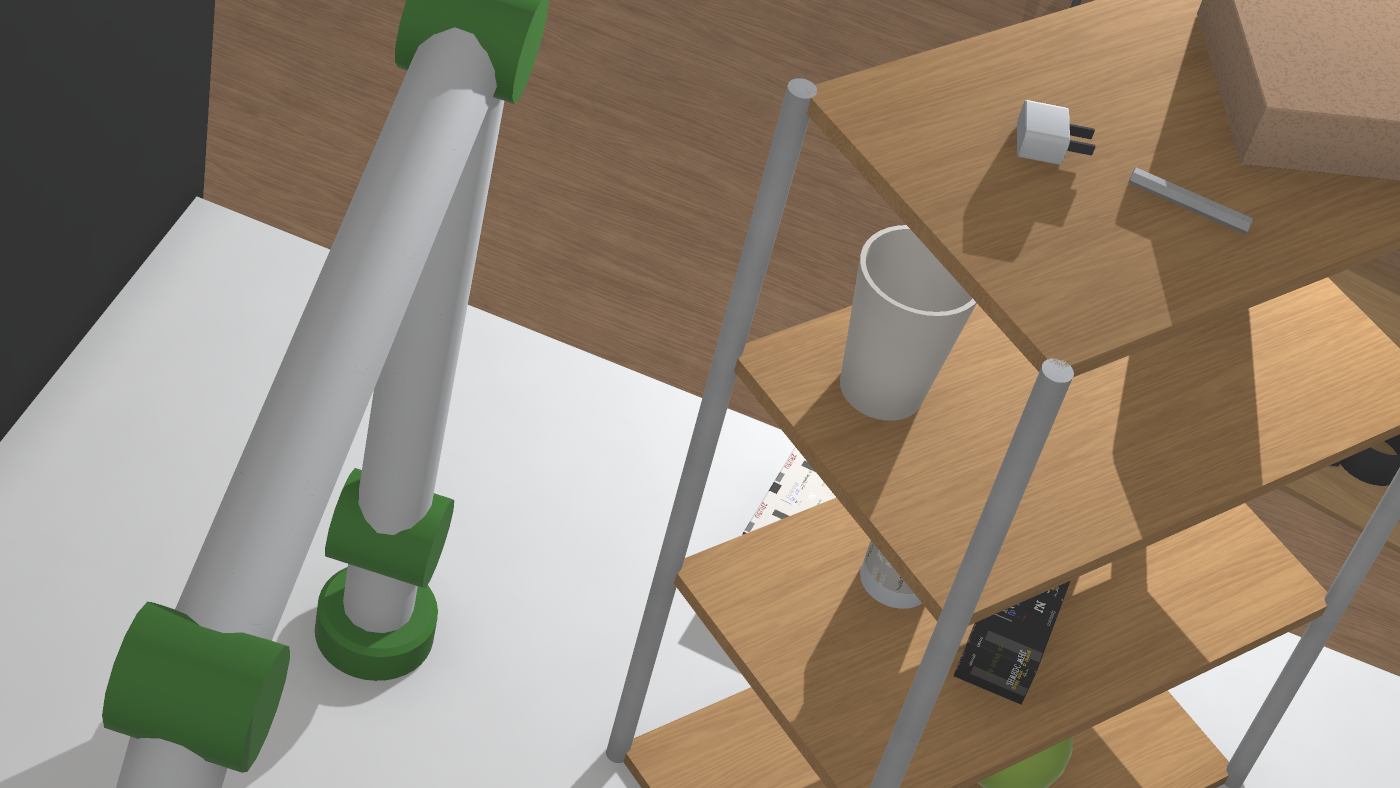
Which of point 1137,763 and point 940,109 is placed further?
point 1137,763

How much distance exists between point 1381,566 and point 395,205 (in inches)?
79.46

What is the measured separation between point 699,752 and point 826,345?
39.1 centimetres

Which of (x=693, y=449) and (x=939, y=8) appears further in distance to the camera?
(x=939, y=8)

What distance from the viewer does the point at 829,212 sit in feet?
10.88

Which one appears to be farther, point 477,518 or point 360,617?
point 477,518

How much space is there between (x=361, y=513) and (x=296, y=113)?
1.67 m

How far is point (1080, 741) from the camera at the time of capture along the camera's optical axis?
1.82 meters

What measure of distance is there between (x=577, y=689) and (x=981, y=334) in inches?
17.34

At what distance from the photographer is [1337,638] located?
2980mm

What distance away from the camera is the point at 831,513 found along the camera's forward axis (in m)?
1.66

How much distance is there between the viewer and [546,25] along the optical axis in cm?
346.7

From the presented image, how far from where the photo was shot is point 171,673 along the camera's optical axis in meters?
1.17

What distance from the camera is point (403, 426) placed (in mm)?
1600

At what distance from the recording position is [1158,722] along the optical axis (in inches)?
72.70

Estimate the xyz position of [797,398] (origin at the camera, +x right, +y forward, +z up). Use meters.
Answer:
(0.055, 1.450, -0.003)

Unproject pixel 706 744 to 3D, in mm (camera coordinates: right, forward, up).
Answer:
(4, 1761, -239)
